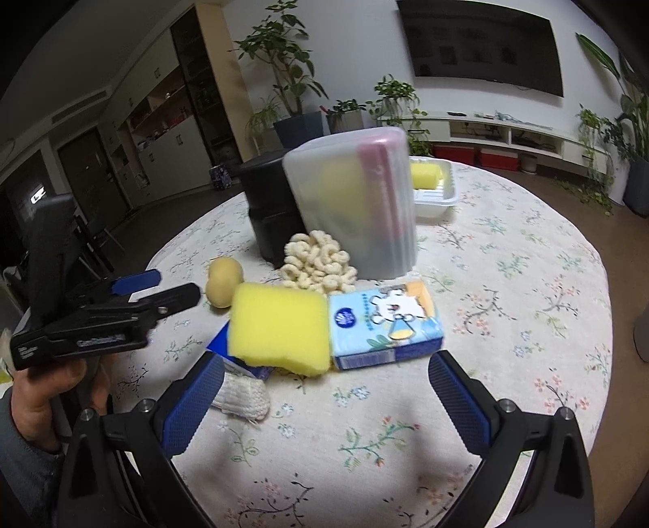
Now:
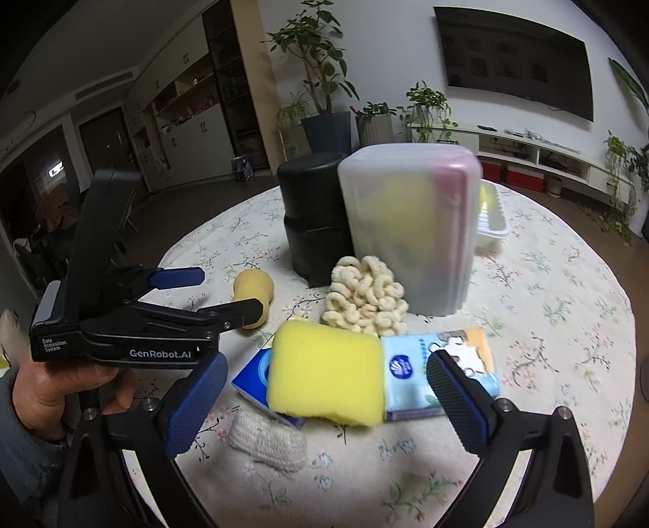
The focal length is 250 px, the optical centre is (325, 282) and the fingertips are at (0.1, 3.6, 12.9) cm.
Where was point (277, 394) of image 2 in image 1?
[234, 347]
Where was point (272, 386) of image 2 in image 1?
[230, 341]
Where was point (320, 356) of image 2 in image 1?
[268, 309]
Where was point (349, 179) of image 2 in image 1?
[292, 167]
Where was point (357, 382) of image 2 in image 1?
[303, 330]
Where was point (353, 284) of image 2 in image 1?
[303, 256]
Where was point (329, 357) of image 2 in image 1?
[276, 309]
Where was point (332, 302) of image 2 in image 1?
[287, 273]
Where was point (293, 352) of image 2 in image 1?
[245, 309]
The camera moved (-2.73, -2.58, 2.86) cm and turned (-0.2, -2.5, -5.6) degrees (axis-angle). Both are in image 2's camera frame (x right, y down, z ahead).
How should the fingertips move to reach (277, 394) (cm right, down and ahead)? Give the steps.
Match in image 1: (234, 347)
Lens distortion: too large to triangulate
Estimated depth ≈ 11.3 cm
Right of the camera ≈ -2.4 cm
Down from the camera ≈ 5.6 cm
From the fingertips = (right, down, depth) - fingertips = (-2.4, 5.6, 11.3) - (0.1, 3.6, 12.9) = (-2.5, 2.0, -1.6) cm
Between the fingers? maybe
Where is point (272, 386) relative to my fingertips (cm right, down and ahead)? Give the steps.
Match in image 1: (230, 341)
Lens distortion: too large to triangulate
Estimated depth ≈ 11.6 cm
Right of the camera ≈ -2.6 cm
Down from the camera ≈ 5.2 cm
From the fingertips = (right, down, depth) - fingertips = (-2.6, 5.2, 11.6) - (0.1, 3.6, 12.9) = (-2.7, 1.6, -1.3) cm
Between the fingers? maybe
